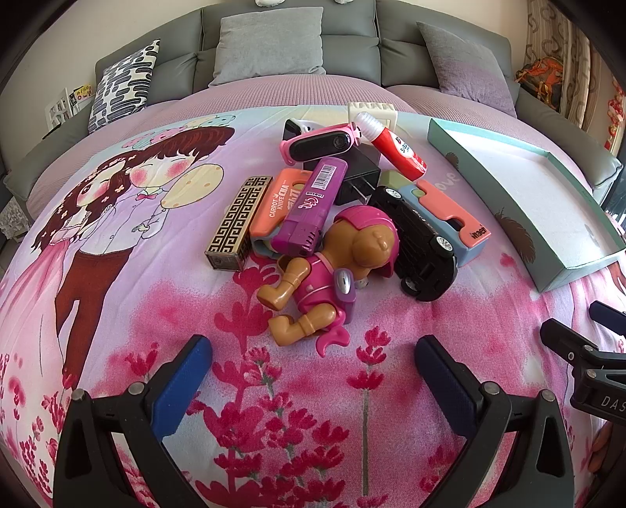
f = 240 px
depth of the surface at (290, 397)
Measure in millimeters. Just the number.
89
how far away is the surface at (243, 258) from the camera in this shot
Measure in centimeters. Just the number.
12.9
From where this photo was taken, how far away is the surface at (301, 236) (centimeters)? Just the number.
10.8
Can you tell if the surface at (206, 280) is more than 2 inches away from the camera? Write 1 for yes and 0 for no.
1
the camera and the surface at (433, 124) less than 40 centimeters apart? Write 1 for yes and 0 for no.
1
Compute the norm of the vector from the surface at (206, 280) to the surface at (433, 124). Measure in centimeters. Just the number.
28.0
